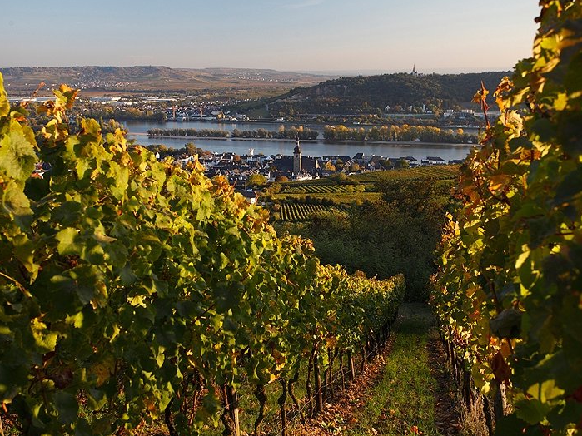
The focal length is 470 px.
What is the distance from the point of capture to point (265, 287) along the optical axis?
15.4 ft

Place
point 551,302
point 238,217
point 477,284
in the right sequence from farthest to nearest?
point 238,217, point 477,284, point 551,302

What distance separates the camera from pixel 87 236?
1.85 m

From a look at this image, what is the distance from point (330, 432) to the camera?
7.46 m

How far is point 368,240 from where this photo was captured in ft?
138

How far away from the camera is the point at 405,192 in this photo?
50034 millimetres

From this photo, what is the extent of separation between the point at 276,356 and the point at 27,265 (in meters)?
3.67

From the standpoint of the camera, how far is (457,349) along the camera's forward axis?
339 inches

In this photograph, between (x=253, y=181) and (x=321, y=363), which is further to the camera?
(x=253, y=181)

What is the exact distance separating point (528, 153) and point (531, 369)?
1507 mm

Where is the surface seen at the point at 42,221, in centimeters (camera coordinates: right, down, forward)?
(-113, 2, 211)

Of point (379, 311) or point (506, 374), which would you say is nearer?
point (506, 374)

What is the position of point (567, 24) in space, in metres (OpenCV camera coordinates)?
(0.56, -0.39, 0.97)

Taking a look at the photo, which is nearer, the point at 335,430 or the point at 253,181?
the point at 335,430

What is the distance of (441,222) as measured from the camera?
41627 mm

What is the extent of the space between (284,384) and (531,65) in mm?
5373

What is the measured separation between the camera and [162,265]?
3.24 metres

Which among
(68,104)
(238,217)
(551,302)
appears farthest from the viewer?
(238,217)

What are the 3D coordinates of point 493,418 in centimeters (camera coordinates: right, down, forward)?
(298, 296, 700)

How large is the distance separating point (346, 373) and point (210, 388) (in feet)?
28.6

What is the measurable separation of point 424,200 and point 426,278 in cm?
1680

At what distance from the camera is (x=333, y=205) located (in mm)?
59150

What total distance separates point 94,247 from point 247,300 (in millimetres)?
2527
